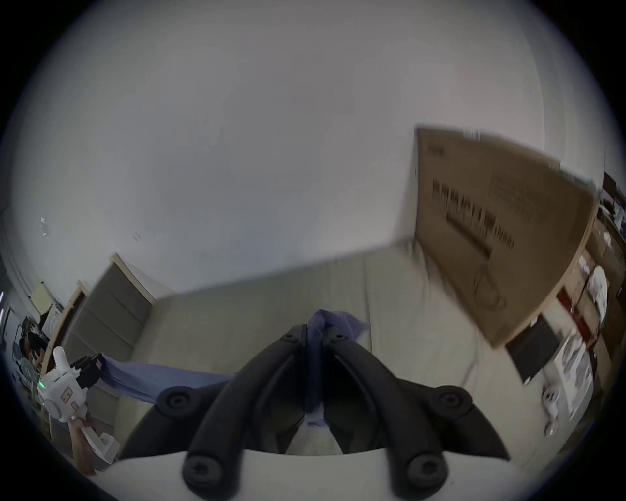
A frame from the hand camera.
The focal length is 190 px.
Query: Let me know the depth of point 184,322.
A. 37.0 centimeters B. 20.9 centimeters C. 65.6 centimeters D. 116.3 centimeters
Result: C
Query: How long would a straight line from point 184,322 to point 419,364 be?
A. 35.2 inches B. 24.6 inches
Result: A
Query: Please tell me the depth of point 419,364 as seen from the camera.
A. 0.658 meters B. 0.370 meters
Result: B
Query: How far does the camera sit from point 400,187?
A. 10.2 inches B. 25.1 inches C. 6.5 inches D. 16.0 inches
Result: B
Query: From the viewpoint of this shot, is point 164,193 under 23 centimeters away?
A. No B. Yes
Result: A
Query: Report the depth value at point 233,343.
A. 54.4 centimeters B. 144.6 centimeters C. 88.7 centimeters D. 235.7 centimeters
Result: A
